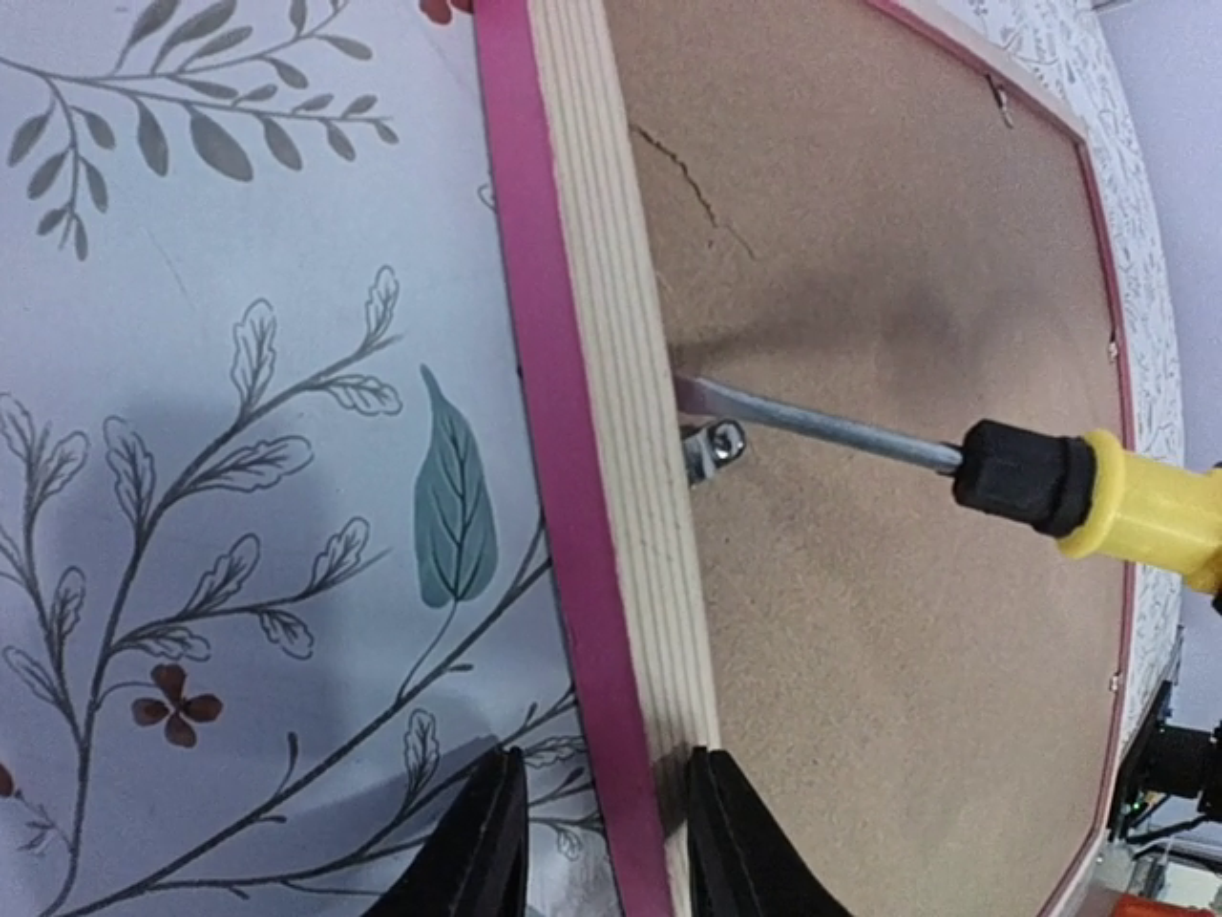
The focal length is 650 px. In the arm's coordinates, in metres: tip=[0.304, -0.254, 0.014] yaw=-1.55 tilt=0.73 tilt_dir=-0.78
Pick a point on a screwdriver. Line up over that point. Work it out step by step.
Screwdriver: pixel (1093, 495)
Where the gripper would land: (598, 772)
Error right in the image ≈ 0.043 m
Error up in the image ≈ 0.044 m
Image right, in the arm's axes = (cos(yaw), sin(yaw)) = (cos(-1.55), sin(-1.55)) = (0.021, -1.000)
Image up, in the arm's axes = (-sin(yaw), cos(yaw)) = (1.000, 0.021)
Move = error right · image right + error up · image up = 0.043 · (0.021, -1.000) + 0.044 · (1.000, 0.021) = (0.045, -0.042) m
Goal = tip + move = (0.304, -0.254) + (0.045, -0.042) = (0.349, -0.296) m
Distance to move = √(0.045² + (-0.042)²) = 0.062 m
Lined up already (within 0.02 m)? 0.062 ≥ 0.02, so no
